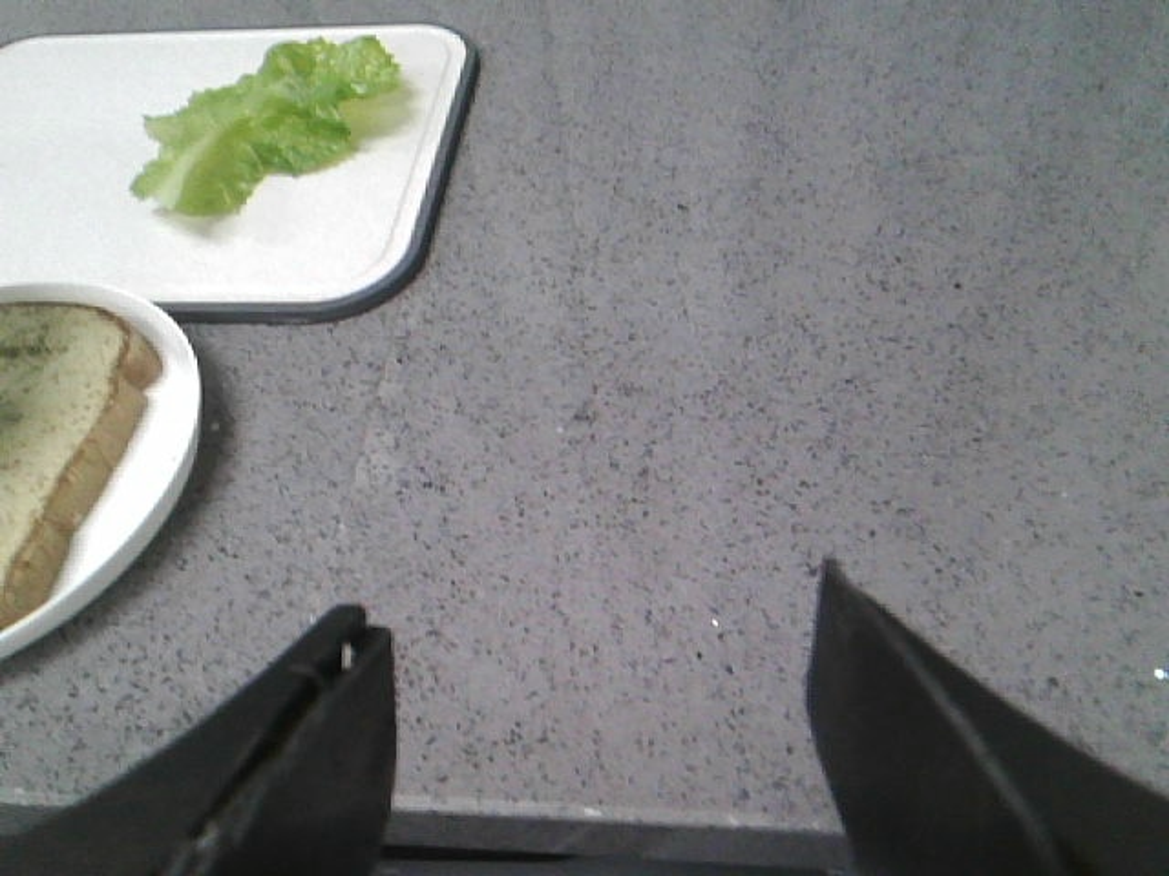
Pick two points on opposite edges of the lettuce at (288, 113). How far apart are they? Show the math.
Real span ≈ 14.5 cm
Opposite edges: (140, 196), (390, 57)
Span in pixels = √((390 − 140)² + (196 − 57)²) = 286 px
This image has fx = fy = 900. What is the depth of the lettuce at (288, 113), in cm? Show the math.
Distance = focal length × real span / span in pixels = 900 × 14.5 / 286 = 45.6 cm
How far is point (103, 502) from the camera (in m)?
0.329
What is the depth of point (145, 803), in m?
0.072
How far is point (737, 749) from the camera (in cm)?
26.1
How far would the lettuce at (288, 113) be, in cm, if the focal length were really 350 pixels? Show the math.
Distance = focal length × real span / span in pixels = 350 × 14.5 / 286 = 17.7 cm
